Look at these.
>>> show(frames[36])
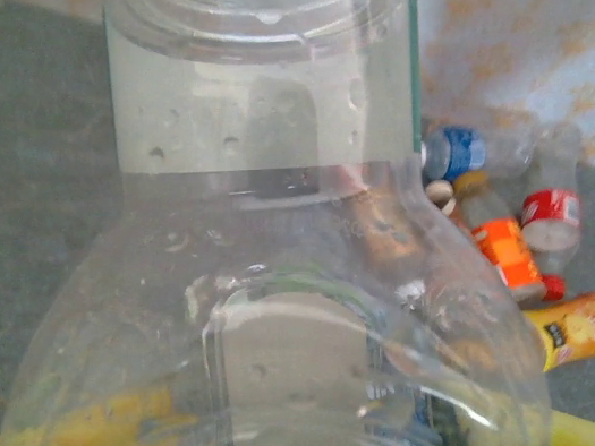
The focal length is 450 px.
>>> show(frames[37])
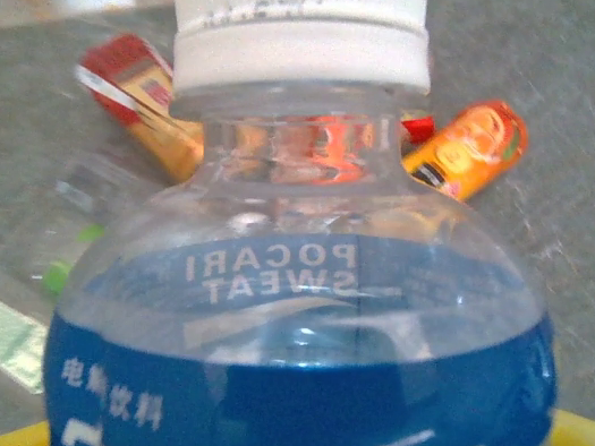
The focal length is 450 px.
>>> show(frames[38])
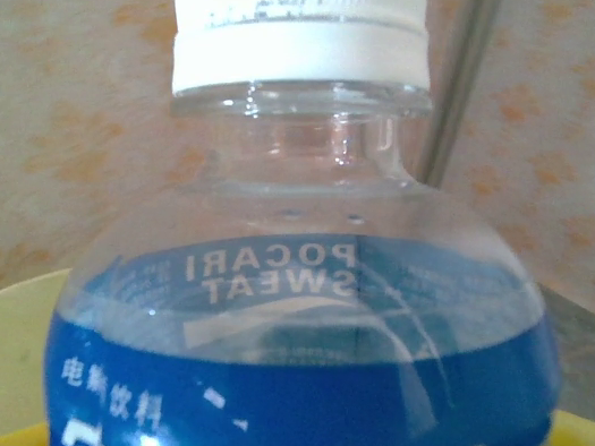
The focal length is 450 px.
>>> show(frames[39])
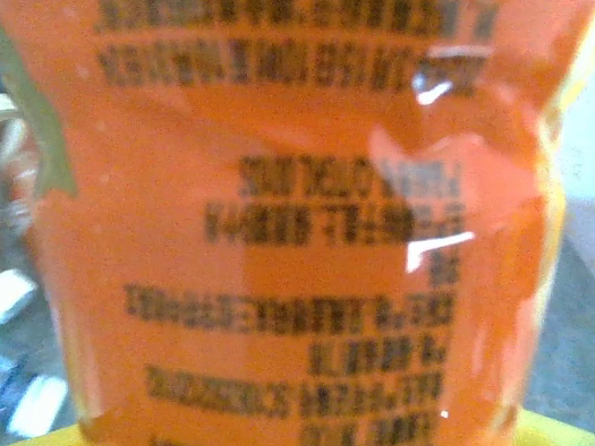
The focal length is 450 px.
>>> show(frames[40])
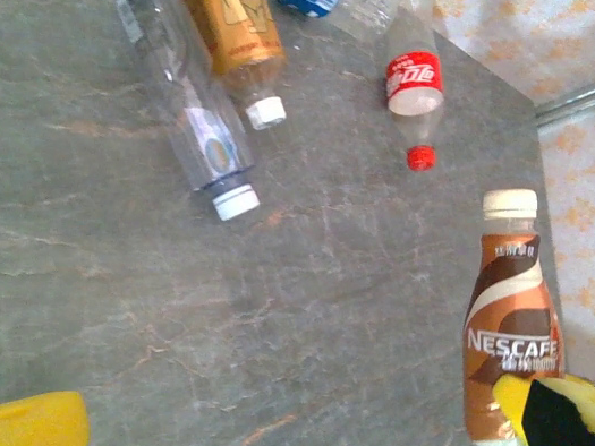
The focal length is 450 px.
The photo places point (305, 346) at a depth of 386 mm.
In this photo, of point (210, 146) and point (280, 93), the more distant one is point (280, 93).
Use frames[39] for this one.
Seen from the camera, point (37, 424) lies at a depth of 235 mm.
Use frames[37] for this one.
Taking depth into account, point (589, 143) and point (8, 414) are 547 mm apart.
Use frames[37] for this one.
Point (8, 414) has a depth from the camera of 293 mm.
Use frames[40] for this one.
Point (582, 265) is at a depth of 735 mm.
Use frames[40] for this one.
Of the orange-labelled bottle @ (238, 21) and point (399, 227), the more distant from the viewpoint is point (399, 227).
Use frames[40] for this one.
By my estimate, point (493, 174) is 661 mm from the camera.
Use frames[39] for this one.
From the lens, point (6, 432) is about 234 mm away.
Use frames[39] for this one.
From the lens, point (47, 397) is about 240 mm away.
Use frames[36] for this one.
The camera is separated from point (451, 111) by 607 mm.
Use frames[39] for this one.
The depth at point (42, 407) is 238 mm.
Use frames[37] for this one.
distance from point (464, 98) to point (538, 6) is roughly 190 mm
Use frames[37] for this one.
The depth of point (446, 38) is 491 mm.
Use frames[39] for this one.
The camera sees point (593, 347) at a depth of 512 mm.
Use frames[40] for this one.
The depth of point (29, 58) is 303 mm.
